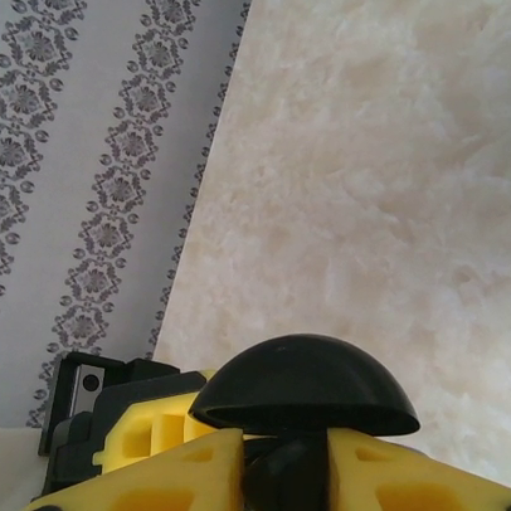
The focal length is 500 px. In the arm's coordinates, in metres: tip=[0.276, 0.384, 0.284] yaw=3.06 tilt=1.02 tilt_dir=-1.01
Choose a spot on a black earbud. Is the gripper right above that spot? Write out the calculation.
Black earbud: pixel (291, 486)
Going straight down, the gripper lands at: (286, 454)
Offset right in the picture ≈ 0.002 m
Offset up in the picture ≈ -0.006 m
Picture right, in the arm's axes = (cos(yaw), sin(yaw)) = (cos(3.06), sin(3.06)) = (-0.997, 0.082)
Picture up, in the arm's axes = (-sin(yaw), cos(yaw)) = (-0.082, -0.997)
Move = offset right · picture right + offset up · picture up = 0.002 · (-0.997, 0.082) + (-0.006) · (-0.082, -0.997) = (-0.002, 0.006) m
New position = tip + move = (0.276, 0.384) + (-0.002, 0.006) = (0.274, 0.390) m
Distance to move = √((-0.002)² + 0.006²) = 0.006 m
Lined up (within 0.02 m)? 0.006 < 0.02, so yes
